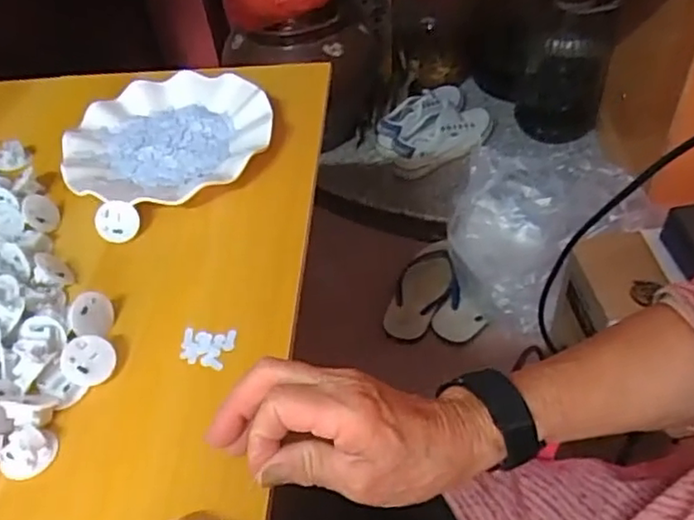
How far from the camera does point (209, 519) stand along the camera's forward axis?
358mm

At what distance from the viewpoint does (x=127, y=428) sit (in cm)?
41.4

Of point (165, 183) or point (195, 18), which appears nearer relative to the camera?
point (165, 183)

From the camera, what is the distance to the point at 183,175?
556 millimetres

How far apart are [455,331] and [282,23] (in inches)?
24.04

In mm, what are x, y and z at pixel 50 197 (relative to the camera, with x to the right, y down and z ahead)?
(-258, -54, 557)

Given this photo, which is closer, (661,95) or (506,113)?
(661,95)

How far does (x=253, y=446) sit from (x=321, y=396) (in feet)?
0.154

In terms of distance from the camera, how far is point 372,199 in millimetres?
1236

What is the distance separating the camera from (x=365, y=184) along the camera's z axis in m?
1.262

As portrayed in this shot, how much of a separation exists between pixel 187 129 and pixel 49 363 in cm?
26.6

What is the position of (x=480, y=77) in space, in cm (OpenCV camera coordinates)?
(30.2, -41.2, 144.5)

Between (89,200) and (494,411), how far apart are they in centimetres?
36.0

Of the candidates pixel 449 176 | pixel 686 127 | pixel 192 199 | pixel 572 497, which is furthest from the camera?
pixel 449 176

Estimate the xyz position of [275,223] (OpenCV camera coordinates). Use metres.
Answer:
(-0.066, -0.033, 0.585)

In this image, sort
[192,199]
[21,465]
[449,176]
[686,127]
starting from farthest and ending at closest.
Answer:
[449,176] → [686,127] → [192,199] → [21,465]

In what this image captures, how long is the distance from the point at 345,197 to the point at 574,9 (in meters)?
0.517

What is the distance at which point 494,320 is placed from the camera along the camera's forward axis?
1.051 meters

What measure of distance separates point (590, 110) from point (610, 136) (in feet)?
0.257

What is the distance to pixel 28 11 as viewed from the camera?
1213 millimetres

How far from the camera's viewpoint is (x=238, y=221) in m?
0.565

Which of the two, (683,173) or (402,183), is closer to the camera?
(683,173)

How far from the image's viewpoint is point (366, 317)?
1.649 m
